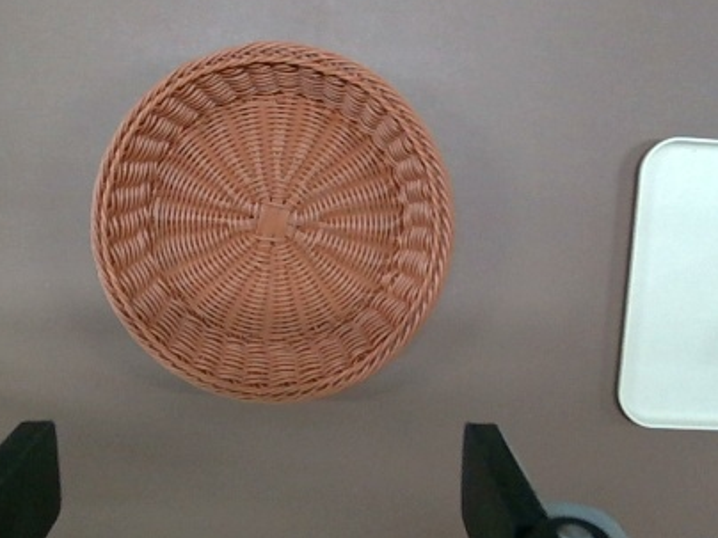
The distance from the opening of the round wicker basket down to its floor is 4.6 cm.
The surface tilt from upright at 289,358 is 45°.
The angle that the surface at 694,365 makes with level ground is 0°.
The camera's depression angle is 80°.
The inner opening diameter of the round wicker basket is 27.5 cm.
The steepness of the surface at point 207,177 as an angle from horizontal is 3°.
